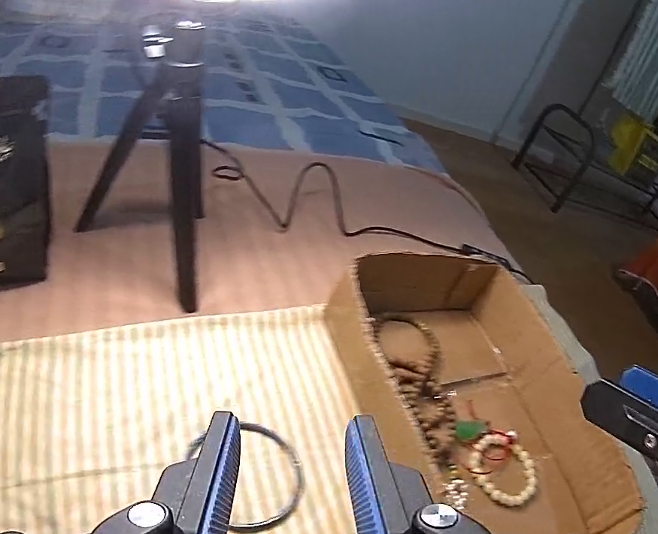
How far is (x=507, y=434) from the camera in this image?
0.326 metres

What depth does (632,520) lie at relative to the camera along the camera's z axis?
246 mm

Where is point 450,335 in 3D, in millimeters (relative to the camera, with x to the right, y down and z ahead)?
(108, 58, 396)

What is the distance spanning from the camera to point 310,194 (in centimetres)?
50.5

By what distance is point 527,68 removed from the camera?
1.859 metres

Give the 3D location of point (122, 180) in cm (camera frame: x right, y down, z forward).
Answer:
(-20.1, -8.9, 41.9)

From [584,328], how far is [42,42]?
1.471 m

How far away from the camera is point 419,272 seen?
0.373m

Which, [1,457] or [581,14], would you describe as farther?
[581,14]

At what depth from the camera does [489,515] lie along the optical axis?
0.272 m

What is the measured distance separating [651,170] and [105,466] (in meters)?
2.468

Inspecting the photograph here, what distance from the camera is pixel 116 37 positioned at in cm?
77.2

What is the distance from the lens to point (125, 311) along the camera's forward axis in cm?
30.9

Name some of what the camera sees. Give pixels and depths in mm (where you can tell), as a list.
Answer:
- thin dark bangle [280,472]
- black tripod [176,174]: 298 mm
- cream bead bracelet [510,481]

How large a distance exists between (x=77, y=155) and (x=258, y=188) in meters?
0.198

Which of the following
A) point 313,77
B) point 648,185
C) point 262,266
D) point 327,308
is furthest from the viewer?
point 648,185

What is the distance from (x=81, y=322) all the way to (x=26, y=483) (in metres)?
0.124

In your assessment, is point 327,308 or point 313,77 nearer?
point 327,308
